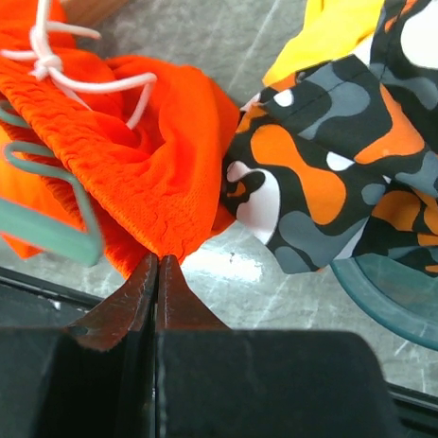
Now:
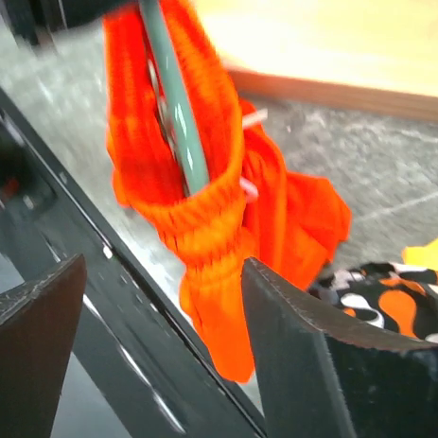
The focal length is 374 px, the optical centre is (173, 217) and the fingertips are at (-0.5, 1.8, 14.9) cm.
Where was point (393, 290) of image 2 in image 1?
[255, 132]
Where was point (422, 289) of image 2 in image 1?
[264, 108]
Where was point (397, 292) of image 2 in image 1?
[261, 131]
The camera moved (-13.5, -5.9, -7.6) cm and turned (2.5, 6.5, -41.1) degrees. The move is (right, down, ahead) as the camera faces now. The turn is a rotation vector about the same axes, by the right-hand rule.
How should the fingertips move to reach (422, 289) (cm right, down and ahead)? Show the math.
Same point in image 1: (264, 108)
Lens distortion: small
Without the rotation = (264, 108) rotated by (-2.5, -6.5, 41.1) degrees = (264, 196)
Parallax in x = 264 − 422 = -158 px
Pixels from centre = 264 − 173 = 91 px
Depth = (focal length × move right − pixels from centre × move ahead) / parallax = (374 × (-13.5) − 91 × (-7.6)) / (-158) = (-5049 − (-691.6)) / (-158) = -4357.4 / (-158) = 27.6 cm
Right of the camera ≈ 18.6 cm
Down from the camera ≈ 5.4 cm
From the fingertips = (right, down, depth) − fingertips = (18.6, 5.4, 27.6) − (-0.5, 1.8, 14.9) = (19.1, 3.6, 12.7) cm
Is that point where the fingertips would close? no
